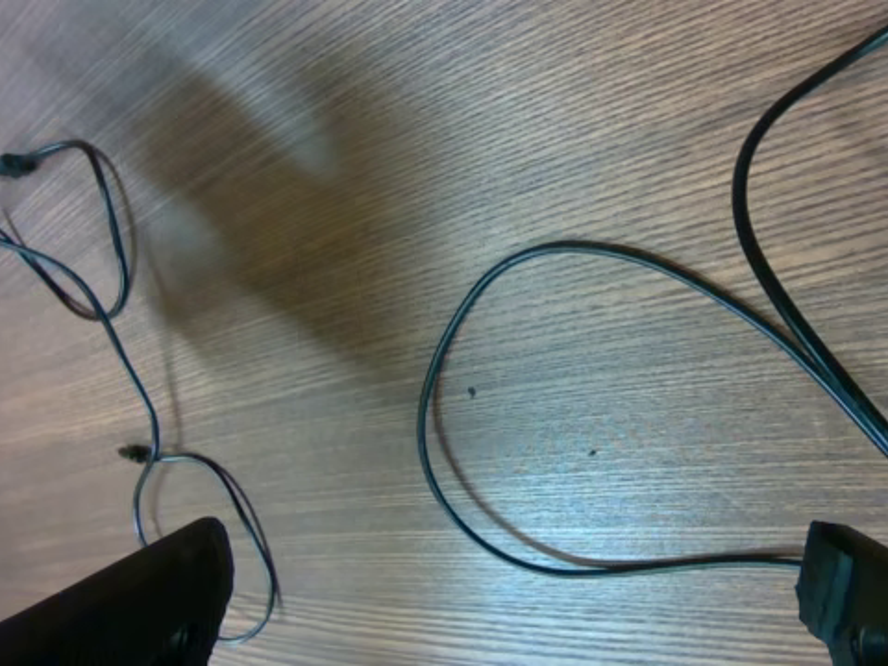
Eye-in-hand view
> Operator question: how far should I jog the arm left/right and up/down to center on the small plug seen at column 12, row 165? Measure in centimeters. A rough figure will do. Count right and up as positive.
[-29, +2]
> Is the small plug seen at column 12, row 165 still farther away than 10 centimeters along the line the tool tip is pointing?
Yep.
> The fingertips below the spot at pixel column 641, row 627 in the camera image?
Nope.
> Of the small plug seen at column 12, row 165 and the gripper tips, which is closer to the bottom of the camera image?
The gripper tips.
